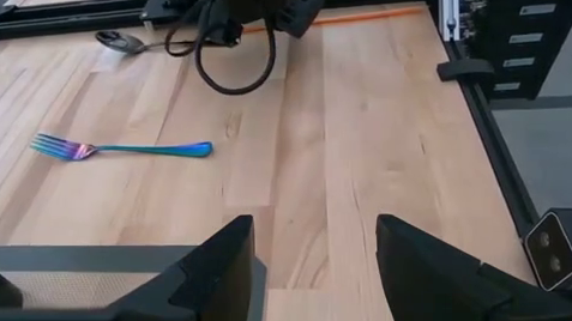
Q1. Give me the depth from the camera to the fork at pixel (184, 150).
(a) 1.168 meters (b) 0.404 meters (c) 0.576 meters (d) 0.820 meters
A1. (b)

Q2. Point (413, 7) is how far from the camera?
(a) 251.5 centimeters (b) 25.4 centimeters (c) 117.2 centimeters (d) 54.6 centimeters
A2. (d)

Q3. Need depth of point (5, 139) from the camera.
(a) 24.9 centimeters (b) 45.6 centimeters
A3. (b)

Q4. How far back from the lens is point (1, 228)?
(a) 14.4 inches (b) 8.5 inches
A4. (a)

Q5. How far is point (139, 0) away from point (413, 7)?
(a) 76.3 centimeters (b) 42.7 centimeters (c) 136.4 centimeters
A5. (b)

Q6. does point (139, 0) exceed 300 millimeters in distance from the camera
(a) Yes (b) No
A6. (a)

